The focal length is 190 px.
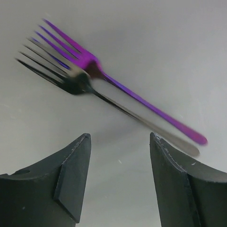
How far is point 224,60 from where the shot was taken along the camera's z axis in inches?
8.59

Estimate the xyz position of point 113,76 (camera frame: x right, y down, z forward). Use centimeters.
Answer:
(0.0, -3.5, 17.5)

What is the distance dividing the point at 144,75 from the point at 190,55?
0.062 meters

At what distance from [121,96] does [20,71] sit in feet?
0.295

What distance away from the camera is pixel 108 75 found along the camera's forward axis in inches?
6.81

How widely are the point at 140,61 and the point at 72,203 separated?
14.0 cm

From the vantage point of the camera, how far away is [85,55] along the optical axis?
0.162 meters

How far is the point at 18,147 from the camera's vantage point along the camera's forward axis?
15.6 centimetres

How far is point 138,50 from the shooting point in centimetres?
18.0

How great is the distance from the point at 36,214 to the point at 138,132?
14.0 centimetres

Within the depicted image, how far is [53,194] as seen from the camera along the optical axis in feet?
0.227

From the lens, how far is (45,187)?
63mm

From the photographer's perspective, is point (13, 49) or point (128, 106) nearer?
point (13, 49)

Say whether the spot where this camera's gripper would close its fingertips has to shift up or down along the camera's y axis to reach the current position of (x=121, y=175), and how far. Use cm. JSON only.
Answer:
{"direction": "down", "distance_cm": 4.5}

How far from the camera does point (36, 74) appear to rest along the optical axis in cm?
15.3

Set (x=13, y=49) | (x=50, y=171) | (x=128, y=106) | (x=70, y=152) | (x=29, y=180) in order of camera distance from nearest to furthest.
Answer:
(x=29, y=180), (x=50, y=171), (x=70, y=152), (x=13, y=49), (x=128, y=106)

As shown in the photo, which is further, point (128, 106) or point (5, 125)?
point (128, 106)

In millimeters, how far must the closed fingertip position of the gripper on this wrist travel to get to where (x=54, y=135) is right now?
59

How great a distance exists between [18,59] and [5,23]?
0.090 ft

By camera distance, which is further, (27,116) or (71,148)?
(27,116)

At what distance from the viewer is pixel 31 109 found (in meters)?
0.155

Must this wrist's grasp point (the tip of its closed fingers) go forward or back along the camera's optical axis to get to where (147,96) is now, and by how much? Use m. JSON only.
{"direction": "forward", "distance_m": 0.041}

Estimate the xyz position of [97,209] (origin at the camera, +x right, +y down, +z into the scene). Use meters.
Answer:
(-0.016, 0.098, 0.187)

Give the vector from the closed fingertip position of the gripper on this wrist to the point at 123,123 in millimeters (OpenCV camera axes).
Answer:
(5, -9, 35)

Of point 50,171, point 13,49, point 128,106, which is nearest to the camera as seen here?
point 50,171

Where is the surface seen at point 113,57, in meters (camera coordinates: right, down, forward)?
(0.000, -0.052, 0.173)
